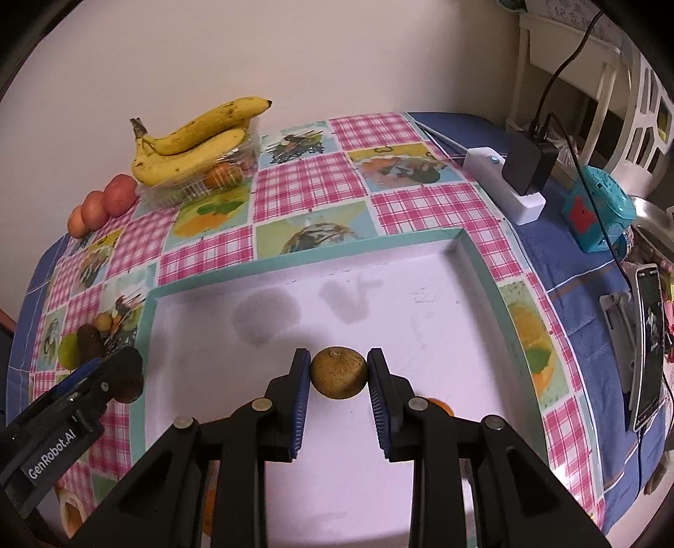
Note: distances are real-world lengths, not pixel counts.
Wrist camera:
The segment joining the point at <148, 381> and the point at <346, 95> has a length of 48.9 centimetres.
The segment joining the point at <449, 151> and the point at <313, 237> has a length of 25.2 centimetres.
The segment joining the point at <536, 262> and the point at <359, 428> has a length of 22.7 centimetres.
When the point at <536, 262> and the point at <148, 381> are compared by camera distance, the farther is the point at <536, 262>.
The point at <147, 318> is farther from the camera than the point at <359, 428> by 3.8 centimetres.
